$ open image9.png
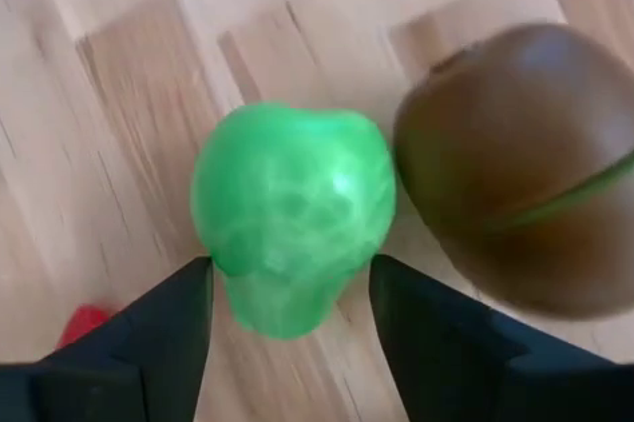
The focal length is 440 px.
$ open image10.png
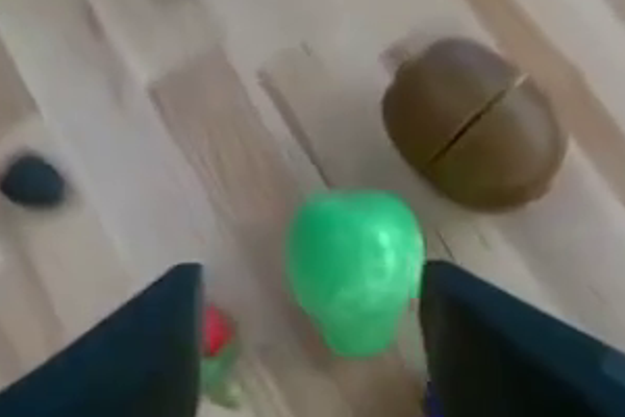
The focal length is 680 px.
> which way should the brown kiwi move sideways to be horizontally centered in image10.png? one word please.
Left.
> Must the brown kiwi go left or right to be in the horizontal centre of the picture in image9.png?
Left.
